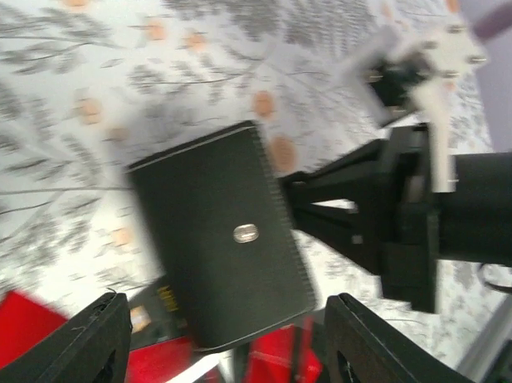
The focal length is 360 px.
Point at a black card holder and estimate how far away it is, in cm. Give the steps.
Position in the image: (204, 183)
Edge pixels: (189, 142), (260, 335)
Size in the image = √((260 - 189)² + (335 - 142)²) = 206 px
Real size ≈ 10.5 cm
Distance from the camera = focal length × real size / size in the image = 360 × 10.5 / 206 = 18.3 cm
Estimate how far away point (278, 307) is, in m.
0.183
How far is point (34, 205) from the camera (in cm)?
16.6
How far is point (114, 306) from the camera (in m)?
0.084
